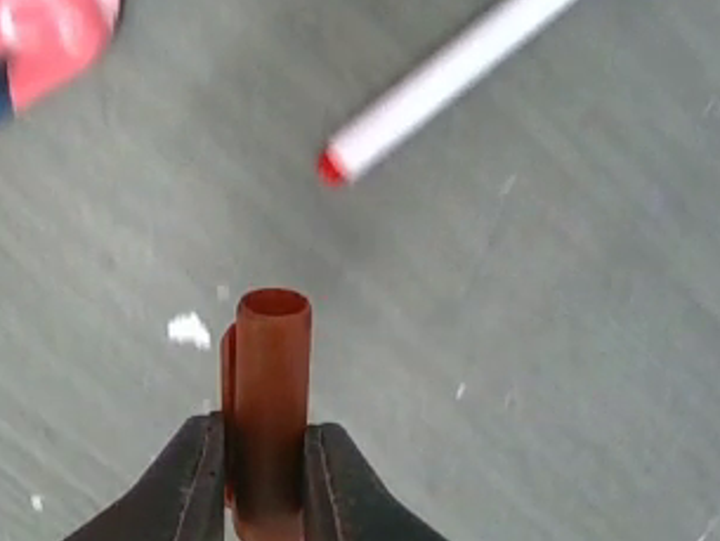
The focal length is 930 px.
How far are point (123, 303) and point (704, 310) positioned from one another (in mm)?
139

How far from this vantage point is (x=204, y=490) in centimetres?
10.7

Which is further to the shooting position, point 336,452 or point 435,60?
point 435,60

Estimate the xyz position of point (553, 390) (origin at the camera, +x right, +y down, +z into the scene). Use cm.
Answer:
(4.7, 3.0, 23.1)

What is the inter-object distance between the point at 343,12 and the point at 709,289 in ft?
0.352

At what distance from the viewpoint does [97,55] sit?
20.4cm

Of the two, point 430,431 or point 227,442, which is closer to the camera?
point 227,442

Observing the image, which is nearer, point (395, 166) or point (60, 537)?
point (395, 166)

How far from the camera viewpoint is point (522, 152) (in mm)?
215

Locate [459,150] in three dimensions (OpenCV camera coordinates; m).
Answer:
(0.022, -0.027, 0.214)

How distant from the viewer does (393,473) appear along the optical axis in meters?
0.235

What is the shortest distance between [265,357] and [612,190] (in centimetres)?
11.6

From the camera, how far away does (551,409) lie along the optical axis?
232mm

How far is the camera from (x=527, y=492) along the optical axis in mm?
238

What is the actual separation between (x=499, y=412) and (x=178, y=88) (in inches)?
4.30

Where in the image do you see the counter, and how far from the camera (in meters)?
[669,457], 0.237 meters

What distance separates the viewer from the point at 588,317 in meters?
0.227

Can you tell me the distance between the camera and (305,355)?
0.135 metres

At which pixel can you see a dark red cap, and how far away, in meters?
[270,367], 0.132 meters
